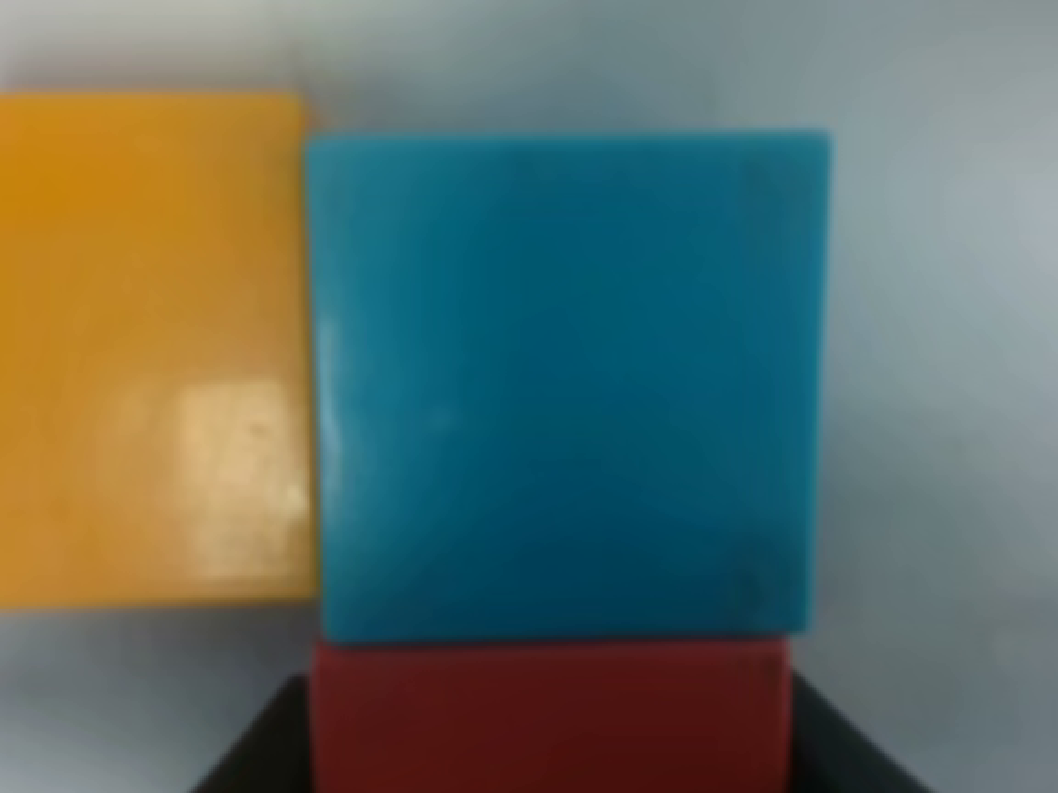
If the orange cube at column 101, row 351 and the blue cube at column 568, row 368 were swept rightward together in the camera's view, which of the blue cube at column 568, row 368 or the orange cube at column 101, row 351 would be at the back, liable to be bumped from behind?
the orange cube
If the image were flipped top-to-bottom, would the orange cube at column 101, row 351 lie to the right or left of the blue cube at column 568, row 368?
left
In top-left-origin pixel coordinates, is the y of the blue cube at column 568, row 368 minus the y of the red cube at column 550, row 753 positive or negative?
negative
